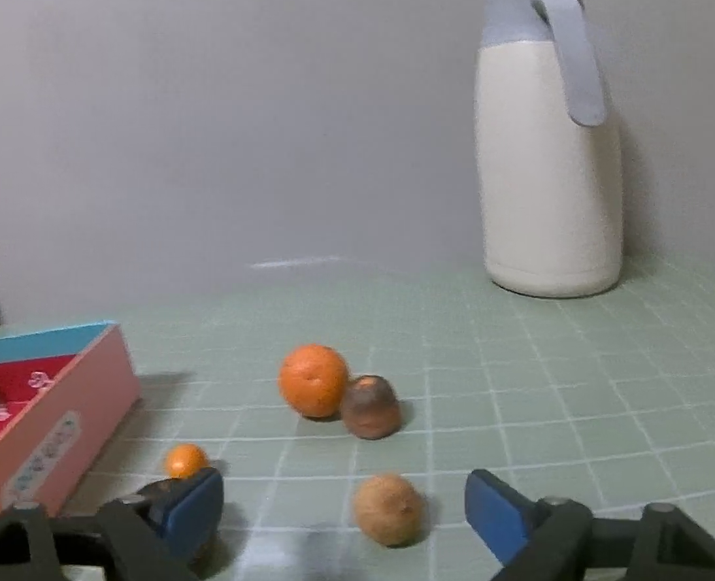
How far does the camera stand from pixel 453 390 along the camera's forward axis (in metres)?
0.276

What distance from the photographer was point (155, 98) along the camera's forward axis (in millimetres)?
507

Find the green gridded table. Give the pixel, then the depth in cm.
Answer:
(619,407), 23.4 cm

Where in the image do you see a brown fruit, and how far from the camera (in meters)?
[371, 407], 0.237 meters

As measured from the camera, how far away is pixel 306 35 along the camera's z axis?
1.537 ft

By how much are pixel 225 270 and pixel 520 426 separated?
41.5cm

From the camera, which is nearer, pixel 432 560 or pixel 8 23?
pixel 432 560

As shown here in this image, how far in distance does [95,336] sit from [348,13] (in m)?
0.396

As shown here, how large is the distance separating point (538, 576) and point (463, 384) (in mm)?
224

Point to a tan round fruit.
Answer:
(389,508)

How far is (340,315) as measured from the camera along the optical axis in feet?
1.359

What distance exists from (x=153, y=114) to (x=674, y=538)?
0.594m

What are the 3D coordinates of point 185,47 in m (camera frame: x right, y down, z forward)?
(-0.191, -0.285, 0.485)

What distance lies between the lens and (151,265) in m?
0.572

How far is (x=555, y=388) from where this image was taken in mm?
263

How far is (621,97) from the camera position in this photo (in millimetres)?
438

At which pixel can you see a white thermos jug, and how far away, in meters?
(551, 139), 0.341 meters

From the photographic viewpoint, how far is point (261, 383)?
1.036 feet

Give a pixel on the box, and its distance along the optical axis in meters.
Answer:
[51,440], 0.207 meters

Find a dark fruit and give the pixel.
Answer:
(155,492)

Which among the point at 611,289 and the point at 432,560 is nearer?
the point at 432,560

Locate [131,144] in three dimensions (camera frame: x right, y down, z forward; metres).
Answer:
(-0.270, -0.185, 0.528)
